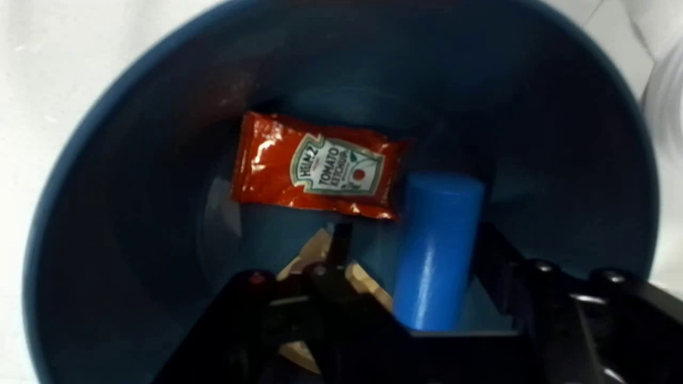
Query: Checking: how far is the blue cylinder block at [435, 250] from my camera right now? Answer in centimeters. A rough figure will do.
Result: approximately 15 cm
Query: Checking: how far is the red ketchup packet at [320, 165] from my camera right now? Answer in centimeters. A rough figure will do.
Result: approximately 14 cm
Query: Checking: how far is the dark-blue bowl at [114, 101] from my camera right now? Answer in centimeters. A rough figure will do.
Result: approximately 8 cm
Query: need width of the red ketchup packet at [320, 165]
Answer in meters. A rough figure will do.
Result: approximately 0.03 m
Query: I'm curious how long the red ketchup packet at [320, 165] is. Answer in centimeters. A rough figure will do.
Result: approximately 6 cm
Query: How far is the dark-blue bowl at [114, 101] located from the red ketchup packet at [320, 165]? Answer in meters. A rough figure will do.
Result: approximately 0.08 m
